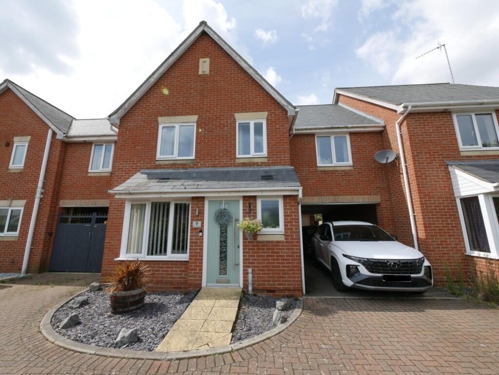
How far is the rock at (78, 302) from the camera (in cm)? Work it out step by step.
Opposite edges: (67, 303), (88, 300)
True span ~ 41.6 cm
Span in the image = sqrt((88 - 67)**2 + (303 - 300)**2) = 21 px
Focal length ~ 200 px
Depth = focal length * true span / span in the image = 200 * 41.6 / 21 = 396.2 cm
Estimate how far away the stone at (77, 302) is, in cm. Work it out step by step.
Opposite edges: (68, 306), (88, 297)
True span ~ 43.8 cm
Span in the image = sqrt((88 - 68)**2 + (306 - 297)**2) = 22 px
Depth = focal length * true span / span in the image = 200 * 43.8 / 22 = 398.2 cm
